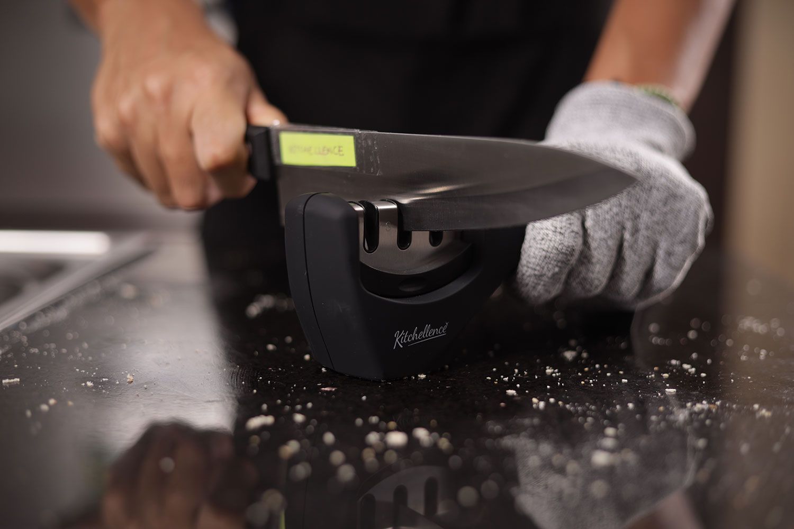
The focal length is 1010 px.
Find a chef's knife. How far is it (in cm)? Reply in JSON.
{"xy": [433, 175], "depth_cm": 48.3}
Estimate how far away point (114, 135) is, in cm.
69.8
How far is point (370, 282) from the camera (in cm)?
47.6
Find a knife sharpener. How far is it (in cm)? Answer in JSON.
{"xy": [387, 283], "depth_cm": 48.1}
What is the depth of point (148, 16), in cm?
73.2
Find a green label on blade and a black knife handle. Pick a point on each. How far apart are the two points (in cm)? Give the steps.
Green label on blade: at (317, 149), depth ~ 54.6 cm
Black knife handle: at (259, 152), depth ~ 60.2 cm
Offset in the image plane ~ 3.9 cm
Depth offset = 60.2 - 54.6 = 5.6 cm
Straight-line distance = sqrt(offset in the image plane**2 + depth offset**2) = sqrt(3.9**2 + 5.6**2) = 6.8 cm
